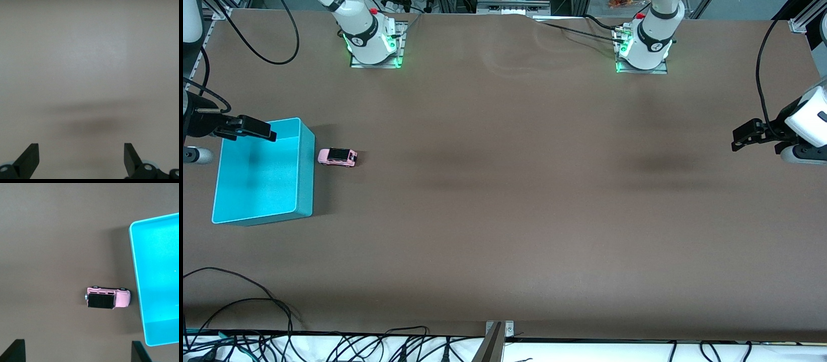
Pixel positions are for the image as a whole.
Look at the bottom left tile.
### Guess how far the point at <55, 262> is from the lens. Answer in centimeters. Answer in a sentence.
From the viewpoint of this photo, the point at <55, 262> is 48.9 centimeters away.

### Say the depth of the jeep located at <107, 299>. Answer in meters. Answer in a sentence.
From the lens, the jeep located at <107, 299> is about 0.493 meters away.

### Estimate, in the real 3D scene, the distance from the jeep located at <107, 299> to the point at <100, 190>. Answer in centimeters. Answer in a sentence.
The segment joining the jeep located at <107, 299> and the point at <100, 190> has a length of 27.7 centimeters.

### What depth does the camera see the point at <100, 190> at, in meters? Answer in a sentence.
The camera sees the point at <100, 190> at a depth of 0.439 meters.

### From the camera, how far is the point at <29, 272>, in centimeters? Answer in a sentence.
The point at <29, 272> has a depth from the camera of 50.1 centimeters.

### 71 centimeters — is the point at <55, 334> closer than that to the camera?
Yep.

